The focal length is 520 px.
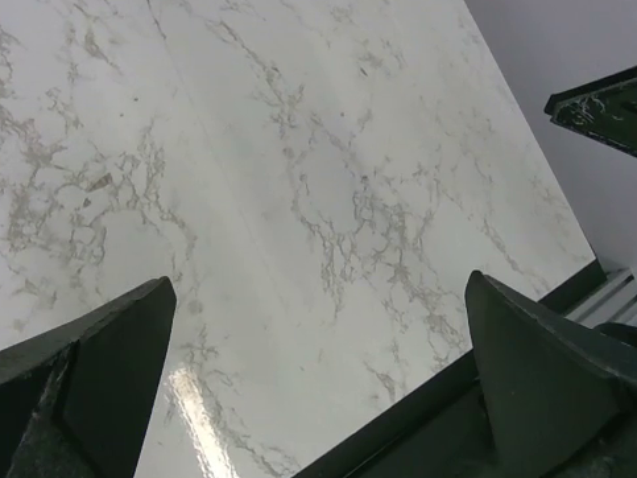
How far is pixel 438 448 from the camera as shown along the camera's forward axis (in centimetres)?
53.1

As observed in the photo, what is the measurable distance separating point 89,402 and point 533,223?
2.345 feet

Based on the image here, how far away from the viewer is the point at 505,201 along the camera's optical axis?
0.71 metres

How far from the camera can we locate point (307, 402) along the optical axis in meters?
0.48

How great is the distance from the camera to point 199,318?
0.45 meters

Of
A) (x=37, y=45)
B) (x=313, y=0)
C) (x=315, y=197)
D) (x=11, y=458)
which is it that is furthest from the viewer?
(x=313, y=0)

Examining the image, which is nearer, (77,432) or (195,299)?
(77,432)

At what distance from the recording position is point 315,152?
0.57 meters

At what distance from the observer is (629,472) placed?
0.235ft

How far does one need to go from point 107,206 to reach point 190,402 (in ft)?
0.59

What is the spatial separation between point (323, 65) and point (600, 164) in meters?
0.47

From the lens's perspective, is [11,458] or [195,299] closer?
[11,458]

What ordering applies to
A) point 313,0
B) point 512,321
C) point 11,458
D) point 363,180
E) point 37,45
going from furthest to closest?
point 313,0 > point 363,180 > point 37,45 > point 512,321 > point 11,458

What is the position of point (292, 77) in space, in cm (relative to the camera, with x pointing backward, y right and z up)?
(-58.5, -3.0, 18.4)

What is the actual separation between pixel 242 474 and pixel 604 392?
408 millimetres

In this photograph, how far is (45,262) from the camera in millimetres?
405

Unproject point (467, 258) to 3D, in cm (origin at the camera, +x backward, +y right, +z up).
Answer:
(-63.7, 18.4, -2.3)

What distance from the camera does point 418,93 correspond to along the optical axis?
686 mm

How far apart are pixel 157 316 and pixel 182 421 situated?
12.58 inches

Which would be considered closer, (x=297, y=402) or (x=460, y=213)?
(x=297, y=402)

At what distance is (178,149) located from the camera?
490mm

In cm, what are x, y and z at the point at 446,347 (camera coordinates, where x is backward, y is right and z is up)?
(-57.8, 14.3, -12.1)
